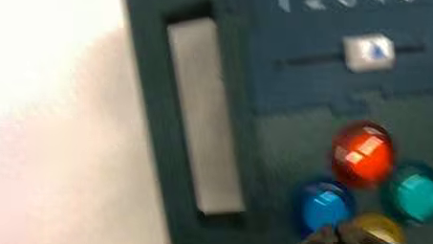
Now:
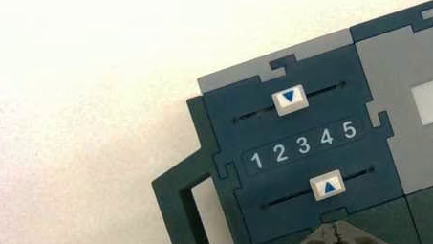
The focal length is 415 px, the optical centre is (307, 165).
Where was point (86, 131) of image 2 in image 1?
out of view
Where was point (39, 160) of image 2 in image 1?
out of view
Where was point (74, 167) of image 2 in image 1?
out of view
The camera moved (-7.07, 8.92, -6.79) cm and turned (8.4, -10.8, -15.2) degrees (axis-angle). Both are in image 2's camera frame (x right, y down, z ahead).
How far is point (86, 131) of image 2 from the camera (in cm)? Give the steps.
In image 1: out of view, so can't triangulate
Depth by eye ≈ 34.7 cm
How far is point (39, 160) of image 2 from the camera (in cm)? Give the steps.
In image 1: out of view, so can't triangulate
Depth by eye ≈ 34.7 cm
